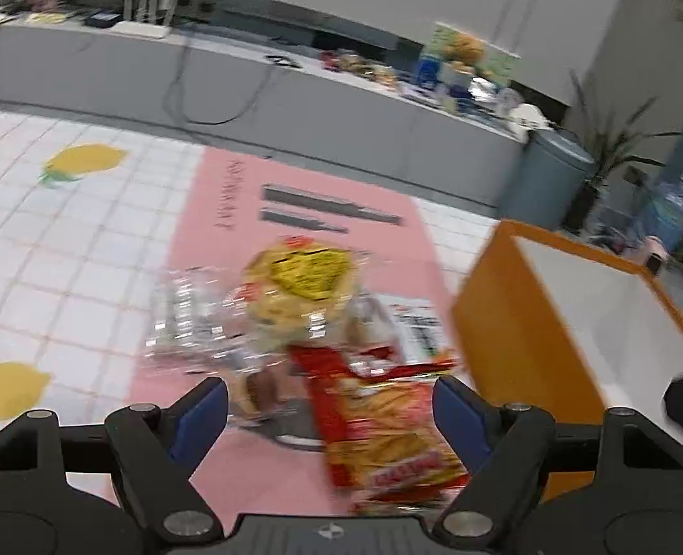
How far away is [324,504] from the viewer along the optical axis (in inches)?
10.67

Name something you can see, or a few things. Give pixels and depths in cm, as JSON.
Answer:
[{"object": "pink paper mat", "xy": [226, 204], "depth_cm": 49.4}, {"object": "white sachet", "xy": [414, 322], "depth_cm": 42.2}, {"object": "lemon-print checked tablecloth", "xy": [10, 242], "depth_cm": 34.4}]

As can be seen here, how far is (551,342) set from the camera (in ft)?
1.00

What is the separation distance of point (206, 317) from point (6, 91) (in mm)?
1631

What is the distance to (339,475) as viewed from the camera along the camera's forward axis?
0.921 feet

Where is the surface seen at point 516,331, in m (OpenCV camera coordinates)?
(0.136, 0.042, 0.351)

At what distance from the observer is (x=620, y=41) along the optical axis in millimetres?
1643

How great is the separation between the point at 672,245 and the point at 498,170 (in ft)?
3.91

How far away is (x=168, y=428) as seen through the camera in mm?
99

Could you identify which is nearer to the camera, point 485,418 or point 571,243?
point 485,418

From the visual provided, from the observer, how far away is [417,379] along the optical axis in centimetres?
27.7

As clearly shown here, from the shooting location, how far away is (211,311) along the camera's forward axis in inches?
13.44

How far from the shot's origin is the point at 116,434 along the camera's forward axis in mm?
82

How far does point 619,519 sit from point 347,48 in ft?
6.10

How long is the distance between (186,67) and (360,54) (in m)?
0.69

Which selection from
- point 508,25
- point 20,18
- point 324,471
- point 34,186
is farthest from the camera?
point 508,25

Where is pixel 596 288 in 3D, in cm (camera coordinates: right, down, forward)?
(27.7, 1.2, 46.3)

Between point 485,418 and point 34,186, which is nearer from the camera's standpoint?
point 485,418
